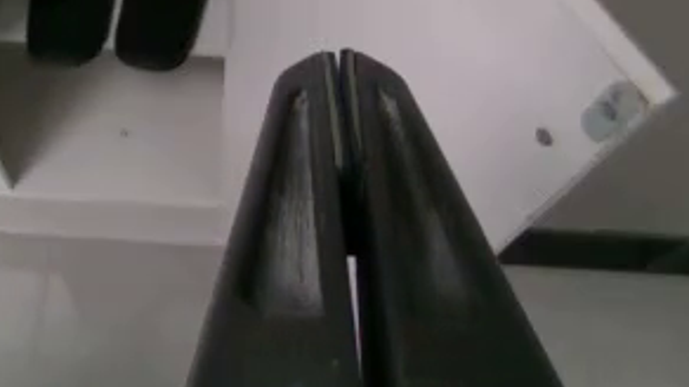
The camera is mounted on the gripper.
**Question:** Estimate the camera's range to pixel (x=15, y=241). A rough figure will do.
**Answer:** About 40 inches

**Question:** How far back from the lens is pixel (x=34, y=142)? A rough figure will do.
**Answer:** About 37 inches

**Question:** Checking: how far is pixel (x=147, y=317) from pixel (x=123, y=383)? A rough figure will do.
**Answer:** About 3 inches

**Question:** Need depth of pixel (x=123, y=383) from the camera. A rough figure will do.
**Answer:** About 39 inches

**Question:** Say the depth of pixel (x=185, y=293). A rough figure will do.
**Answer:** About 41 inches

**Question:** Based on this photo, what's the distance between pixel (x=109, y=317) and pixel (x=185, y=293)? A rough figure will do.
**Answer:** About 4 inches

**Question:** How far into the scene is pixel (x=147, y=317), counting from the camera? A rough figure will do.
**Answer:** About 40 inches

